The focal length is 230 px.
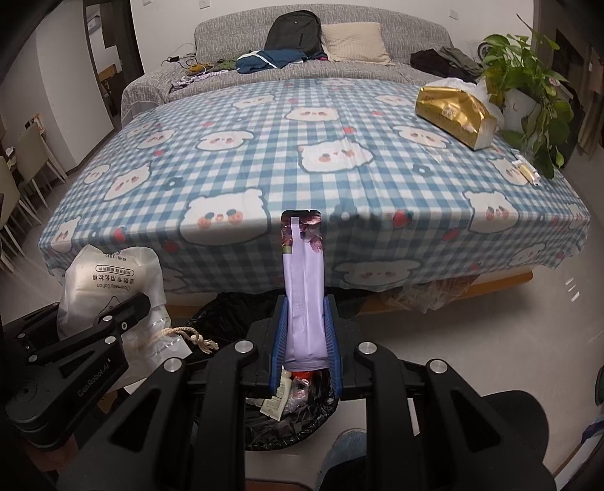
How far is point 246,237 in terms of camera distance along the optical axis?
23.8 cm

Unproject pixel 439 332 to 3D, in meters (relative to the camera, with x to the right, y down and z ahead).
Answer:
(0.389, 0.258, 0.577)

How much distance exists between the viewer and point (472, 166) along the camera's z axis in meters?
0.285

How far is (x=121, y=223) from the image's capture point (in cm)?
23.4

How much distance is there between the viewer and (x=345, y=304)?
0.448 metres

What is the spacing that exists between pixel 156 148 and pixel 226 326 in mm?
384

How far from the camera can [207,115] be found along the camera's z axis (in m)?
0.427

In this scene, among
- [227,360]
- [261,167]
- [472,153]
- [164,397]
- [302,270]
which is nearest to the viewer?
[164,397]

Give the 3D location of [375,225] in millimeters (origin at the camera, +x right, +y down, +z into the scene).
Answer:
(70, -21, 233)

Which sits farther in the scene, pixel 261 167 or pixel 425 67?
pixel 425 67

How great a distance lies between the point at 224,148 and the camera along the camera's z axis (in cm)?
31.7

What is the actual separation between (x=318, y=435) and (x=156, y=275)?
1.819 ft

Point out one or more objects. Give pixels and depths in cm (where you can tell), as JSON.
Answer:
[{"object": "table", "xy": [491, 263], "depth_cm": 32.2}, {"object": "grey sofa", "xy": [410, 41]}, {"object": "rope drawstring", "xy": [186, 333]}, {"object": "black backpack", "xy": [293, 30]}, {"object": "potted plant", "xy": [528, 75]}, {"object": "gold tissue pack", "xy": [454, 115], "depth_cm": 31.9}]

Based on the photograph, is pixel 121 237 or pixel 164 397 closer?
pixel 164 397

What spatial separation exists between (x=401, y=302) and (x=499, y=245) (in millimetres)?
226

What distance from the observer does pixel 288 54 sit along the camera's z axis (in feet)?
3.298

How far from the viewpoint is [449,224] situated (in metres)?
0.234

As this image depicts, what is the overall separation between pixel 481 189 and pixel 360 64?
1.207 meters
